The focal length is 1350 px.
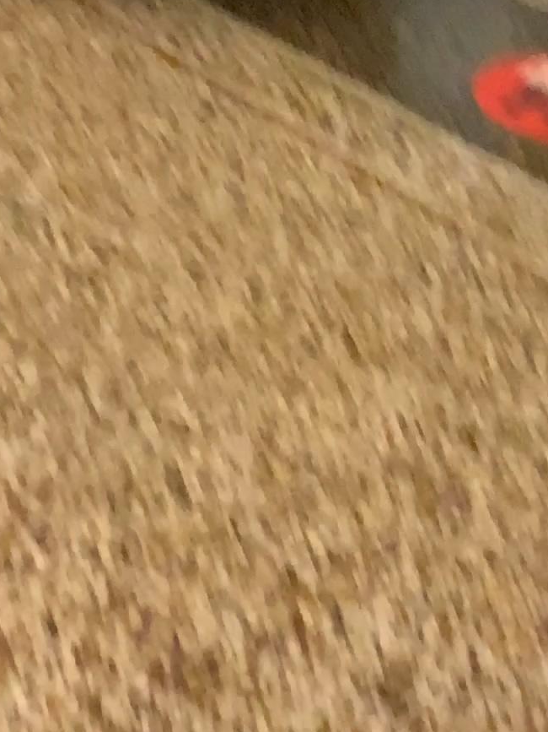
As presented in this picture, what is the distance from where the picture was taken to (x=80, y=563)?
63.0 inches

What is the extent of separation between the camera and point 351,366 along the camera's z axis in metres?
1.86

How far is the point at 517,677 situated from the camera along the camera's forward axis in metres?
1.50

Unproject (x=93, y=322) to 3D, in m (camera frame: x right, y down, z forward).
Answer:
(-0.25, -0.06, 1.91)

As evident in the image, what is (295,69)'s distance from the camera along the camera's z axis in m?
2.47

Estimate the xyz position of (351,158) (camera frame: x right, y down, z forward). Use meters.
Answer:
(0.13, -0.35, 2.26)

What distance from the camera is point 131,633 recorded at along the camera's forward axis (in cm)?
153

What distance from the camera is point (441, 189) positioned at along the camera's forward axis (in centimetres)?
219

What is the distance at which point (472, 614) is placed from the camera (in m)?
1.56

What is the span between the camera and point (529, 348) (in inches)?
75.0

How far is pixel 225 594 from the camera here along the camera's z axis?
1574 millimetres
